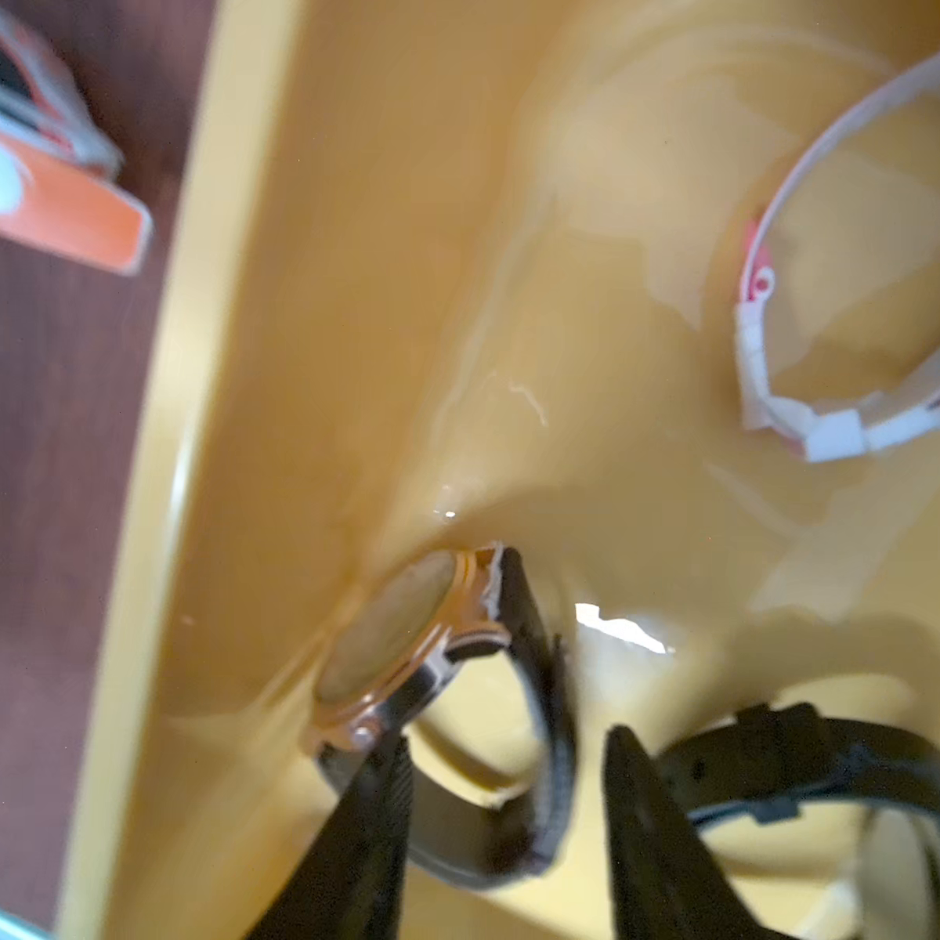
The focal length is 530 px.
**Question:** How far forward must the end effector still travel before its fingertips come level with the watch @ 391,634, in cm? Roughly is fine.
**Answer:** 1 cm

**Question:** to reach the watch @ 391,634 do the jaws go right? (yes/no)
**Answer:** No

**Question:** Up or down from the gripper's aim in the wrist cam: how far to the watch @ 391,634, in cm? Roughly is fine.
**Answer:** Up: 2 cm

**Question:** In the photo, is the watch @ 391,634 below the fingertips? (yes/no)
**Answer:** No

